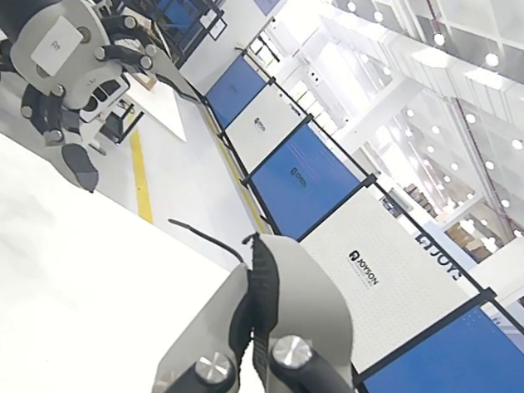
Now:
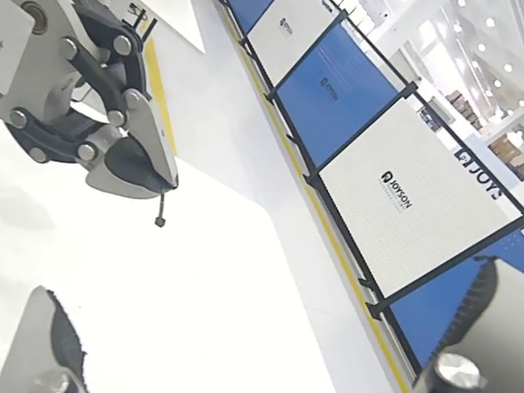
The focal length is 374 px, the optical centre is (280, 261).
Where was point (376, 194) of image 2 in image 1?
[345, 271]
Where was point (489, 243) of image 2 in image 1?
[453, 319]
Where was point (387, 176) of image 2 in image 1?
[354, 255]
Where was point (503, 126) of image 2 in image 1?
[456, 215]
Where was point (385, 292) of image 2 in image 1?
[359, 368]
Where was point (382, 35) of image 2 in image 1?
[344, 135]
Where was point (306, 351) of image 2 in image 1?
out of view
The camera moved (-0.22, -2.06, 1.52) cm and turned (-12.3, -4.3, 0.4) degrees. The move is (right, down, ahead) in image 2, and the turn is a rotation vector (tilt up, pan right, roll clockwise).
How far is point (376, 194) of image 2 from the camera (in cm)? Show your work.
In image 1: (345, 271)
Lens distortion: small
Corrected for the turn = (345, 271) rotated by (12.3, 4.3, -0.4) degrees = (376, 189)
Shift in y = 189 - 194 = -5 px, too small to triangulate
Depth by eye ~ 227.6 cm
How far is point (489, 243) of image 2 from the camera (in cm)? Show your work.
In image 1: (453, 319)
Lens distortion: small
Corrected for the turn = (453, 319) rotated by (12.3, 4.3, -0.4) degrees = (487, 238)
Shift in y = 238 - 243 = -5 px, too small to triangulate
Depth by eye ~ 182.3 cm
